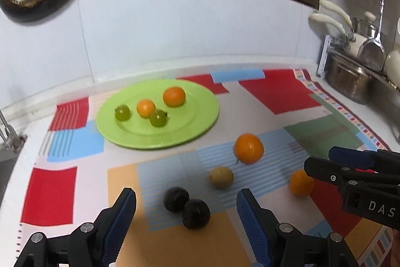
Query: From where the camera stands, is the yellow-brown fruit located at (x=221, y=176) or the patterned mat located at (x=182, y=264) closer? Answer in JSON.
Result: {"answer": "patterned mat"}
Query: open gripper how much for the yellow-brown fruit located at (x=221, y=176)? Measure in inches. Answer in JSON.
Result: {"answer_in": 1.2}
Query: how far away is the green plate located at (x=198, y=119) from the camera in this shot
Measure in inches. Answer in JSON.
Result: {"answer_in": 11.9}
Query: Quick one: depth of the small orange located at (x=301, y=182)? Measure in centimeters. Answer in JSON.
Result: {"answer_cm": 18.7}
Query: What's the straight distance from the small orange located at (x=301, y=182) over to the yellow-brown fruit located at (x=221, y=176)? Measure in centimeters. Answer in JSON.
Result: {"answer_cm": 9.9}
